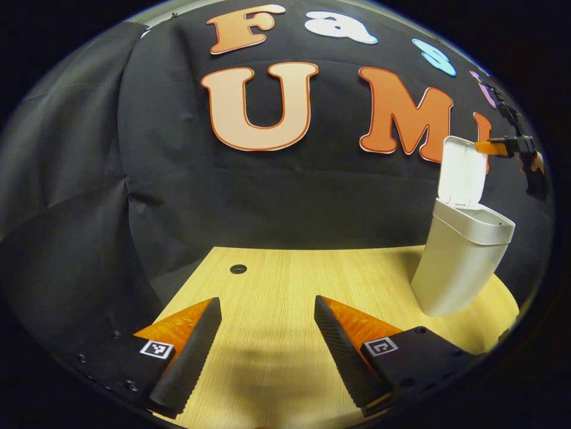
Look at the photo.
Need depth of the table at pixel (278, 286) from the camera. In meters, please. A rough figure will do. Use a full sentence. The table at pixel (278, 286) has a depth from the camera of 0.50 m.
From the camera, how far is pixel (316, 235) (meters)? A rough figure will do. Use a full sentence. The distance from the camera to pixel (316, 235) is 0.65 m.
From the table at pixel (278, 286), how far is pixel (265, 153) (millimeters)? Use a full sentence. From the table at pixel (278, 286) to pixel (265, 153) it is 439 mm.
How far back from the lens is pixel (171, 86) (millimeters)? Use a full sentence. The range from the camera to pixel (171, 86) is 394 mm.
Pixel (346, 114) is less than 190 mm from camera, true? No.
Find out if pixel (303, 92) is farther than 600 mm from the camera No.
